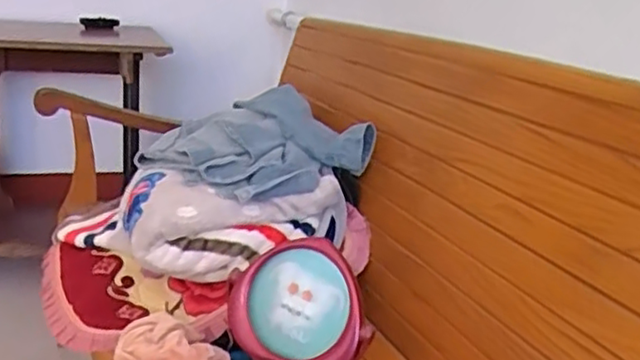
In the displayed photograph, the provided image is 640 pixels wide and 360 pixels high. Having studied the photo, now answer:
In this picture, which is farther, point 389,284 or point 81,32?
point 81,32

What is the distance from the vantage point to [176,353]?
3.014 feet

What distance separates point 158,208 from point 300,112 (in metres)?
0.343

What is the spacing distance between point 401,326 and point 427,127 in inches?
12.98

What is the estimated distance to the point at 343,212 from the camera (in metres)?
1.166

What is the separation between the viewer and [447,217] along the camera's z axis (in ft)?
3.353

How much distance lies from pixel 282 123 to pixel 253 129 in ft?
0.183

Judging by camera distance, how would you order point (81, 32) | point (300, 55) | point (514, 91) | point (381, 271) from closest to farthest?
point (514, 91), point (381, 271), point (300, 55), point (81, 32)

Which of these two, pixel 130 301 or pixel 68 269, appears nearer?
pixel 130 301

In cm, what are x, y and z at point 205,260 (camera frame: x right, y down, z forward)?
(-18.8, 13.2, 108.4)

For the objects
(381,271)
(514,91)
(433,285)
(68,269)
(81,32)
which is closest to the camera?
(514,91)

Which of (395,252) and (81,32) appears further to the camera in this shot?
(81,32)

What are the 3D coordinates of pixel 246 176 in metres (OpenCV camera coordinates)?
(-0.126, -0.006, 1.143)

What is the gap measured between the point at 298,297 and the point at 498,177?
32.6cm

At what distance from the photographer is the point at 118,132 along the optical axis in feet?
7.155

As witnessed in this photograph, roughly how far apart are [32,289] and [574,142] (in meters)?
1.730

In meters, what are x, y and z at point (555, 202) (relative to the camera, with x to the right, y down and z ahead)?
(0.294, 0.028, 0.826)

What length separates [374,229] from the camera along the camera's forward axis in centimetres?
116.0

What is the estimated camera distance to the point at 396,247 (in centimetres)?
111.7

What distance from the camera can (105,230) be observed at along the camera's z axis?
50.34 inches

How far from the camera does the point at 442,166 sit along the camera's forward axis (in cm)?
104.3

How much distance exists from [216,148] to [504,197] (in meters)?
0.538

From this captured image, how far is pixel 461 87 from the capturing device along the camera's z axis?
3.431 ft
